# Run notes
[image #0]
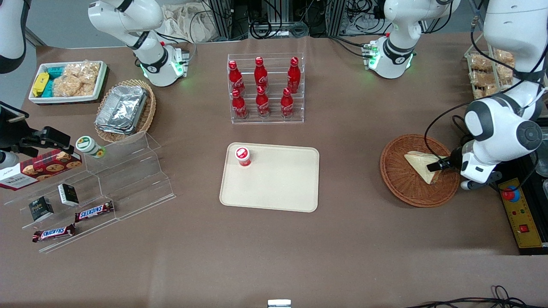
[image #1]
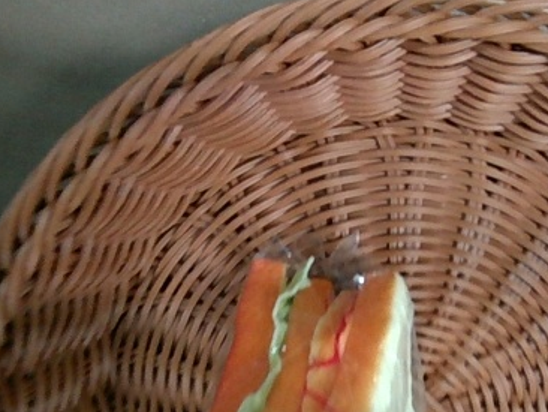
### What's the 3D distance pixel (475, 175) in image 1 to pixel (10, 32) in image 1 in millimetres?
Approx. 159 mm

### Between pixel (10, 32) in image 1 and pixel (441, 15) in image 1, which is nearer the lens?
Pixel (441, 15) in image 1

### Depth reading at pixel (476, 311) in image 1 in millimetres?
Approx. 202 mm

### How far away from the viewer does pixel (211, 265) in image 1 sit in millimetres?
Approx. 204 mm

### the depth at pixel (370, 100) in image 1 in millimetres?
Approx. 183 mm

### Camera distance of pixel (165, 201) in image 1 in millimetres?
Approx. 188 mm

